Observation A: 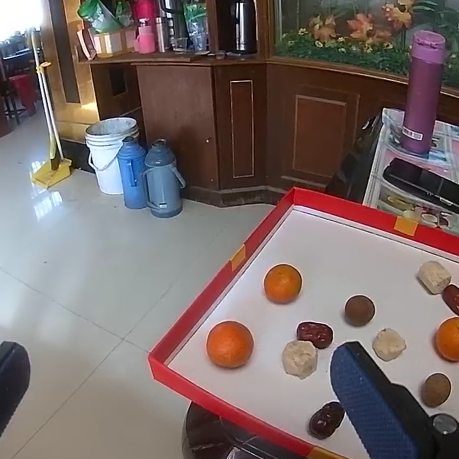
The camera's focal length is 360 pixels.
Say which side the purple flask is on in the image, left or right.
Right

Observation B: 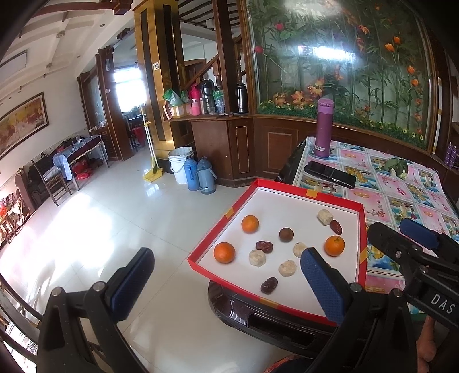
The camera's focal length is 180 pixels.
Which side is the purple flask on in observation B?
Right

